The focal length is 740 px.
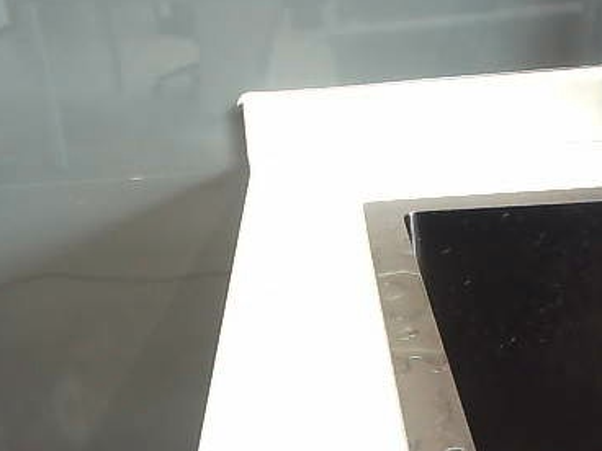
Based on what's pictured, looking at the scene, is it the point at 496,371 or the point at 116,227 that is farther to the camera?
the point at 116,227

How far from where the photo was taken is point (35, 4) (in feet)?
1.858

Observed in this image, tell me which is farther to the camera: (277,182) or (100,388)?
(100,388)

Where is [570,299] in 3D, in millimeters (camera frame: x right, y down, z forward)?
(175, 48, 506)

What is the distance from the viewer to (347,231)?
47.5 centimetres

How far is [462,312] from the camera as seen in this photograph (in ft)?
1.671

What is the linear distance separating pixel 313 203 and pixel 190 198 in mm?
152

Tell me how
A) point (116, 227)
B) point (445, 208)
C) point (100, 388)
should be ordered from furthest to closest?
point (100, 388), point (116, 227), point (445, 208)

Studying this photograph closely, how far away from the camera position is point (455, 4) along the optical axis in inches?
23.02

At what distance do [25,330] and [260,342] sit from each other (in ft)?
1.318

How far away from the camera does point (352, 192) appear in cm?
54.2

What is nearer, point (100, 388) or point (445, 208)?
point (445, 208)

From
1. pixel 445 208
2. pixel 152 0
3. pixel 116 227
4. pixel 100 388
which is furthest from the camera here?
pixel 100 388

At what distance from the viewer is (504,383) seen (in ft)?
1.733

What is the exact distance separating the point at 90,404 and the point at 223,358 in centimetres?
41.8

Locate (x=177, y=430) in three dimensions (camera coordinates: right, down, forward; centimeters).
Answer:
(-12.2, 20.3, 73.1)

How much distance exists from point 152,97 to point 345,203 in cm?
19.4

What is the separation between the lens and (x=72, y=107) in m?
0.600

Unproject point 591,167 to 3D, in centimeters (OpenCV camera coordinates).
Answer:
(20.9, -4.2, 55.8)

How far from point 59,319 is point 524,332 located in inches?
16.04

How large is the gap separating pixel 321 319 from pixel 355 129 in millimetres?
259

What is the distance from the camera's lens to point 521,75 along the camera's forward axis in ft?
1.962

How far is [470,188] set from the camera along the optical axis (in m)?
0.536
